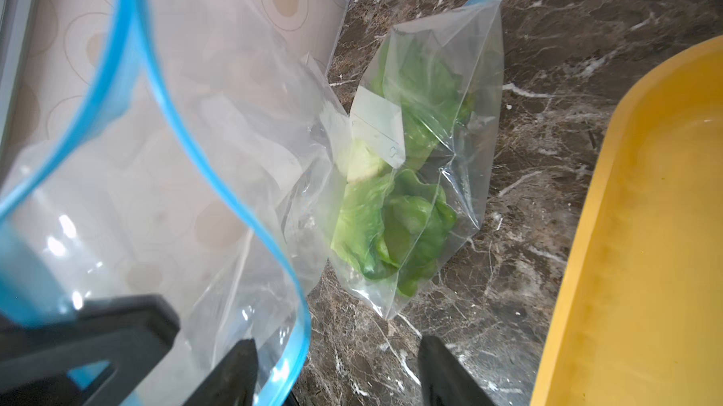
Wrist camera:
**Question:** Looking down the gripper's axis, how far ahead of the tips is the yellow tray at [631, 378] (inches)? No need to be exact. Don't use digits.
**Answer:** Two inches

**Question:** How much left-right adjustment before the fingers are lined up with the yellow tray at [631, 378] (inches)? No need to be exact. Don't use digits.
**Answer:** Eight inches to the right

